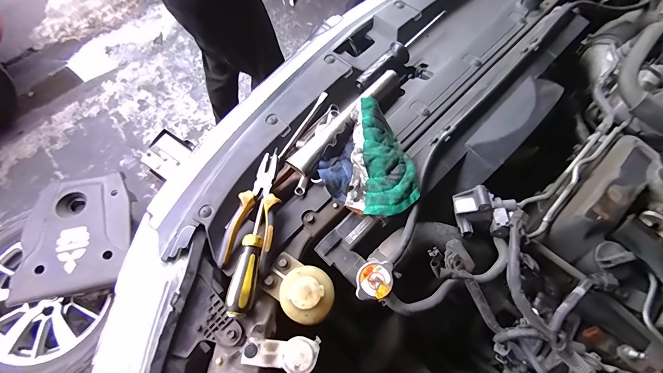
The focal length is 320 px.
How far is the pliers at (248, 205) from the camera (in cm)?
46.7
